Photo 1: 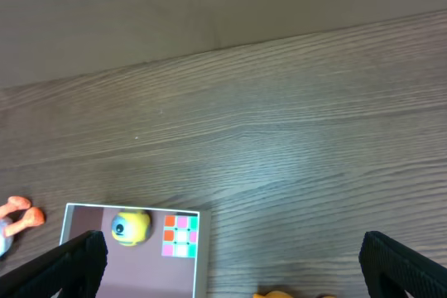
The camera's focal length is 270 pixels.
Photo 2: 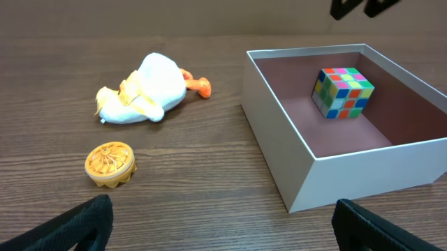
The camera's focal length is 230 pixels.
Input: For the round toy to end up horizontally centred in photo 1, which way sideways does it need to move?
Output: right
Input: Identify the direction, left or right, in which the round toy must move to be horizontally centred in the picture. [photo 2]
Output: right
